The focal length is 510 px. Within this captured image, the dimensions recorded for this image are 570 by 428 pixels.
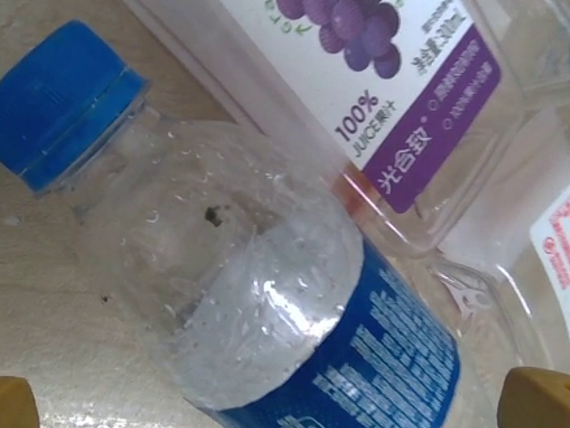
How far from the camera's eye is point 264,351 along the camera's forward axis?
0.096 metres

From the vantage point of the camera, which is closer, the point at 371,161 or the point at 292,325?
the point at 292,325

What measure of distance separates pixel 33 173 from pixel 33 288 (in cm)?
4.7

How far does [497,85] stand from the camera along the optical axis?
0.459ft

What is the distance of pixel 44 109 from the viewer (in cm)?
8.3

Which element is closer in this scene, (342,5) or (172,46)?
(342,5)

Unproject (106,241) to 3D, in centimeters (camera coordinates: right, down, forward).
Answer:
(-3.3, 0.5, 9.3)

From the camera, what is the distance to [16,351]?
4.69 inches

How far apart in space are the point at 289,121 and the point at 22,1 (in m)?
0.068

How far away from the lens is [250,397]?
3.92 inches

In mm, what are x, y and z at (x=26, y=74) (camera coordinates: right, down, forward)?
(-43, -23, 82)

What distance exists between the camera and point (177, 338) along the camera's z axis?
95 millimetres

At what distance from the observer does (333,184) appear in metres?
0.125

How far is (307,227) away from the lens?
0.319 ft

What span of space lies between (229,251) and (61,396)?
0.233 feet

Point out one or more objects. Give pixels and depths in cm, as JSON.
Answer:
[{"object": "grape-label bottle", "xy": [368, 70], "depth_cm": 11.9}]

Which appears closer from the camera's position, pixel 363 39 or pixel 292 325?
pixel 292 325

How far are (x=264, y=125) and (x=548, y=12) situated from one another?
0.082 m
